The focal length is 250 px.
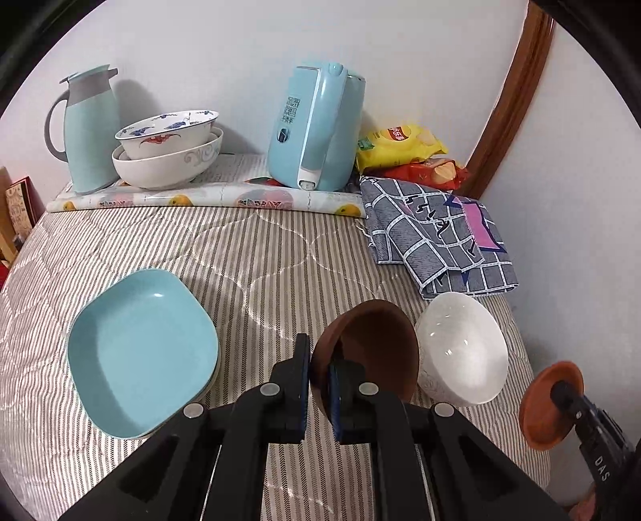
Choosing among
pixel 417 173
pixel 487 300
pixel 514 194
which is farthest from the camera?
pixel 514 194

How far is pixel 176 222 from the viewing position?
0.294 meters

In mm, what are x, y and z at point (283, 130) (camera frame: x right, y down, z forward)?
(-49, -219, 314)

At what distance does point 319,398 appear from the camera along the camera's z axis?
102mm

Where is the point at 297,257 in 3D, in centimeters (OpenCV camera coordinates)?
(-2.4, -2.5, 29.7)

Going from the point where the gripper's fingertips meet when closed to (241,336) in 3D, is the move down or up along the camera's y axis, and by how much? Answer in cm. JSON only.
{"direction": "down", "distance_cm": 2.1}

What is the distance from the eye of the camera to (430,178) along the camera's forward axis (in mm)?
355

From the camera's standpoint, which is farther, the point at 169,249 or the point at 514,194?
the point at 514,194

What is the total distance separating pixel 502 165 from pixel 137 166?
0.739 metres

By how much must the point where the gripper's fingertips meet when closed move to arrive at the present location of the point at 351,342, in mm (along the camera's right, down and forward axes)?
(20, 1, 5)

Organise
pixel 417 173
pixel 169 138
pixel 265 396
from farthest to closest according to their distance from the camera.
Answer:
pixel 417 173 > pixel 169 138 > pixel 265 396

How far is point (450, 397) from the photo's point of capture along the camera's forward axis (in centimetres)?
17.0

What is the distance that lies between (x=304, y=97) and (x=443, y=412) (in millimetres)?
362

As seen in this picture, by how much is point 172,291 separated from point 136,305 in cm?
4.8

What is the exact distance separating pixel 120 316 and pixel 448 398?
316 mm

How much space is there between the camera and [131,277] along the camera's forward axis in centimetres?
19.2

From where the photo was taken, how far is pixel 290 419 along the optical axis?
67 millimetres

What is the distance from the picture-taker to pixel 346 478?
0.159m

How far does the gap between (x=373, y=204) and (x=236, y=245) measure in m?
0.186

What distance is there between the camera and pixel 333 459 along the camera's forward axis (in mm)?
169

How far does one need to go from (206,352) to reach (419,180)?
15.80 inches

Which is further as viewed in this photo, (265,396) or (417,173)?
(417,173)

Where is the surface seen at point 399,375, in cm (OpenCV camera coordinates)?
(4.6, 5.4, 12.5)

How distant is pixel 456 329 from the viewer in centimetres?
24.3

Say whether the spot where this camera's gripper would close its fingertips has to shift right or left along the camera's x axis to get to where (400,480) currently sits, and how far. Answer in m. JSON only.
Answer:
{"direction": "right", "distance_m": 0.019}

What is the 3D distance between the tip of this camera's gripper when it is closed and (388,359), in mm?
43

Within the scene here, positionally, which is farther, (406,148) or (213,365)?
(406,148)
